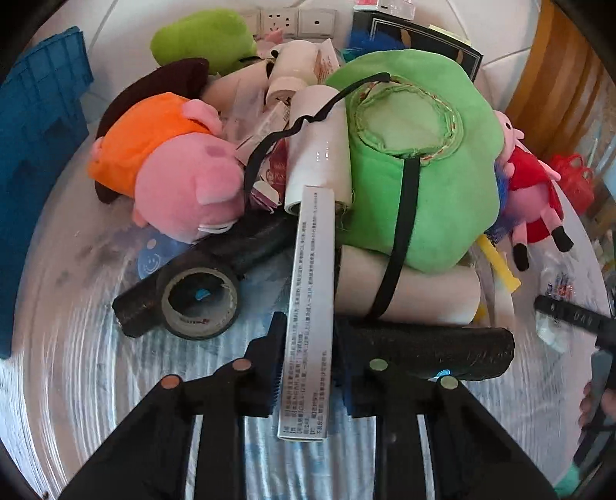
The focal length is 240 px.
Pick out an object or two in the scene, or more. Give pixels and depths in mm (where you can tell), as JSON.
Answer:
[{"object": "dark box", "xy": [419, 38]}, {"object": "black tape roll", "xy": [200, 300], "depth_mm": 152}, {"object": "green plush hat", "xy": [415, 154], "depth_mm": 121}, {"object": "long white printed box", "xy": [308, 307], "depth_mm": 99}, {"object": "orange-shirted pink pig plush", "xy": [181, 169], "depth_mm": 121}, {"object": "blue container", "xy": [35, 127]}]

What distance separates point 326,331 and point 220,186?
96mm

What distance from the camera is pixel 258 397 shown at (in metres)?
0.067

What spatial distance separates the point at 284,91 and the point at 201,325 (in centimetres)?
19.8

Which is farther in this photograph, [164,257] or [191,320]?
[164,257]

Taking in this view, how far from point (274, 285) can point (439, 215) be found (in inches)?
4.55

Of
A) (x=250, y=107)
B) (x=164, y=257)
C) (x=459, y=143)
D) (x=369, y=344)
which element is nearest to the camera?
(x=369, y=344)

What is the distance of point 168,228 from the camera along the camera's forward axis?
5.19 inches

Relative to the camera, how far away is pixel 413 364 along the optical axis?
4.39 inches

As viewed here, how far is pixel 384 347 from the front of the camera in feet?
0.376

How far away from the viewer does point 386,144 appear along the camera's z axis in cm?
13.4

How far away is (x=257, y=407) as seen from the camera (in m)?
0.065

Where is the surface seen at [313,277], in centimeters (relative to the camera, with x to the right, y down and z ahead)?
(0.3, 0.8, 10.5)

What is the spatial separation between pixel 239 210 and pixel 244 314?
68mm

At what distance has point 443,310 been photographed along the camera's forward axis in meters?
0.122

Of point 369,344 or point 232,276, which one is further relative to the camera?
point 232,276

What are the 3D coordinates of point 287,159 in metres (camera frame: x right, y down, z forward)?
(-0.013, -0.066, 0.145)

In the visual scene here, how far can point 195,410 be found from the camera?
0.062 metres
